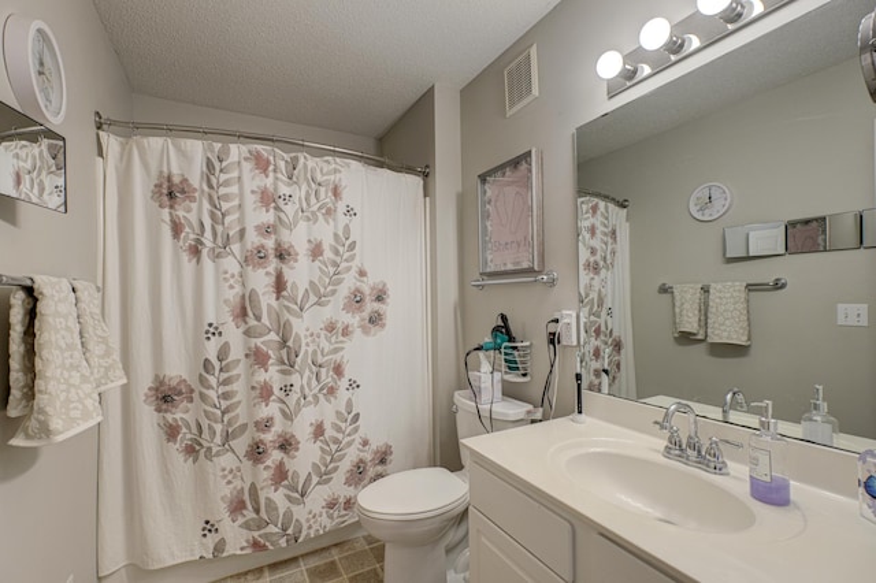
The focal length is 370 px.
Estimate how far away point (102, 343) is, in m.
1.069
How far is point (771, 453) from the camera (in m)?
0.812
